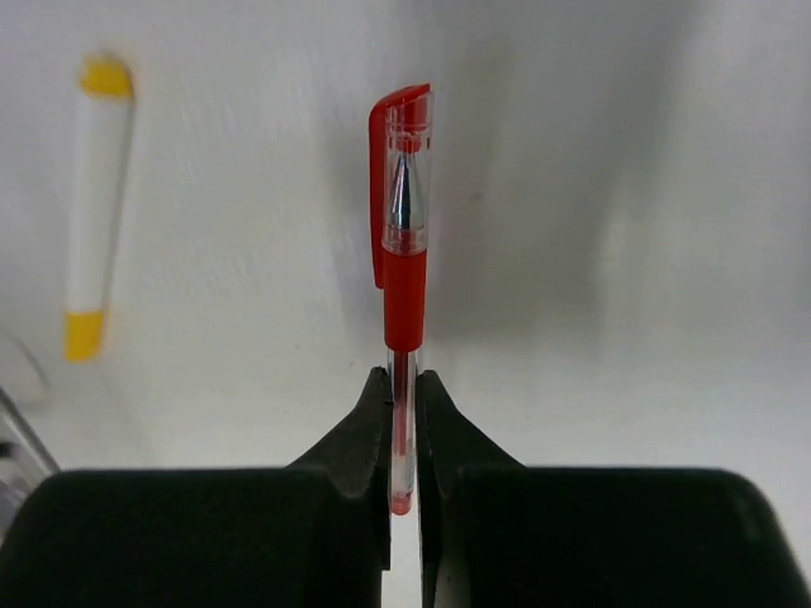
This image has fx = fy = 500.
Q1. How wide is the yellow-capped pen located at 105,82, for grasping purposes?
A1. 0.6 in

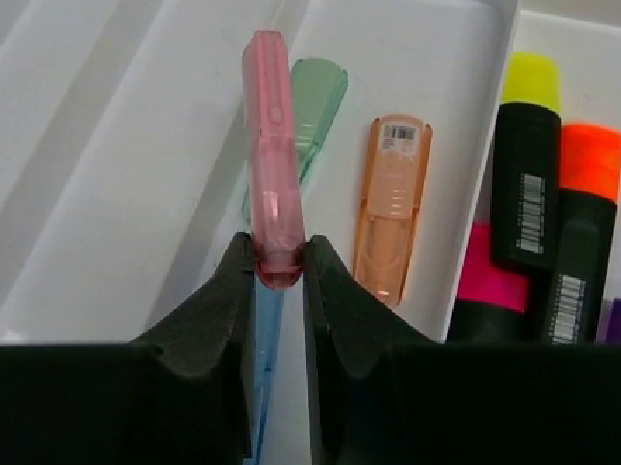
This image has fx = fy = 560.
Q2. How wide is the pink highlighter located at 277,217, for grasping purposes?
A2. 0.5 in

